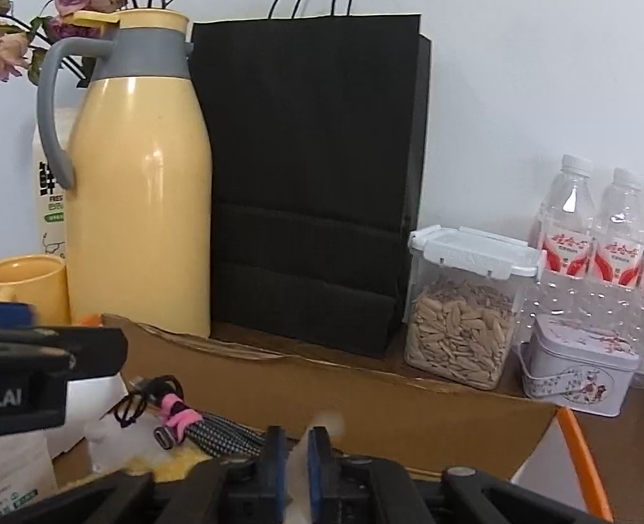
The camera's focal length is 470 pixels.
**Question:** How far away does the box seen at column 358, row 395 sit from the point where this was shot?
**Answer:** 28.0 cm

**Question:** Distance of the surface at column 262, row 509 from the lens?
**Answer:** 8.2 cm

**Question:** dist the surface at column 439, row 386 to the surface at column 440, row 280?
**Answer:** 15.0 cm

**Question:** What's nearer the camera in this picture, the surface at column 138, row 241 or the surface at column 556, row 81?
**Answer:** the surface at column 138, row 241

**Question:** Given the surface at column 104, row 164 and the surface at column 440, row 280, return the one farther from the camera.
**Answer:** the surface at column 440, row 280

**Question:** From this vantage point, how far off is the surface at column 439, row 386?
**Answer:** 26.8 cm

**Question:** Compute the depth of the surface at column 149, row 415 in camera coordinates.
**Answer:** 22.6 cm

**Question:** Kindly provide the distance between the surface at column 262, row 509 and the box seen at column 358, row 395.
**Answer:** 20.3 cm

